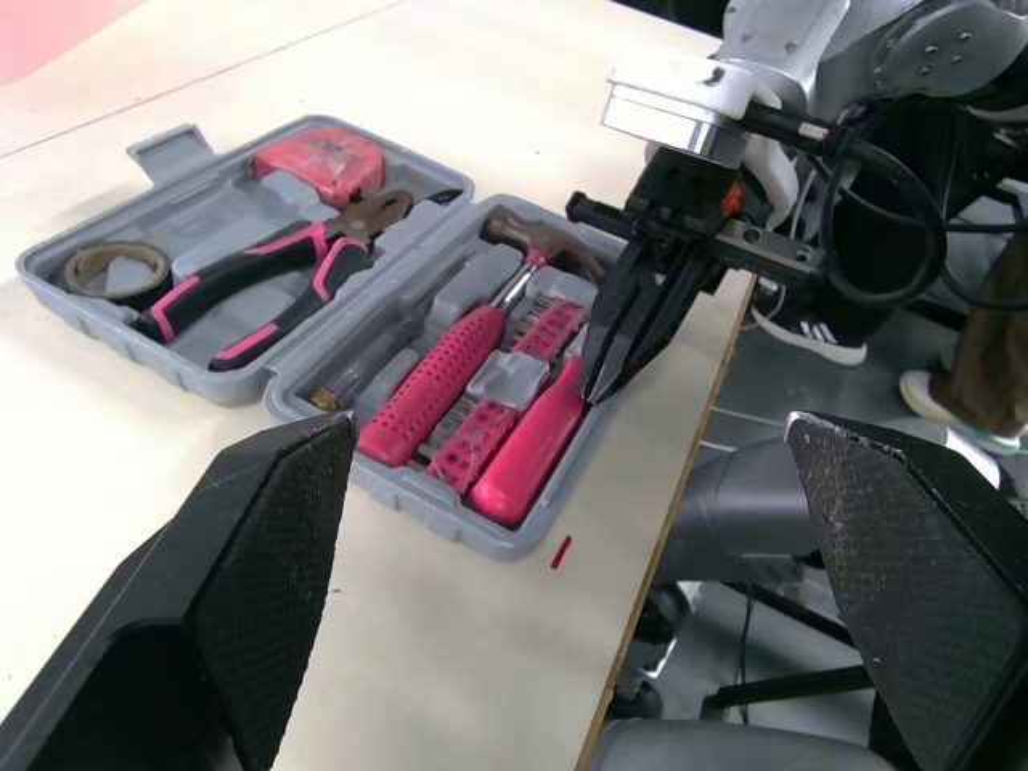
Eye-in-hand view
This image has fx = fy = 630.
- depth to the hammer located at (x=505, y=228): 34.4 cm
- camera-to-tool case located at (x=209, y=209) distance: 31.6 cm
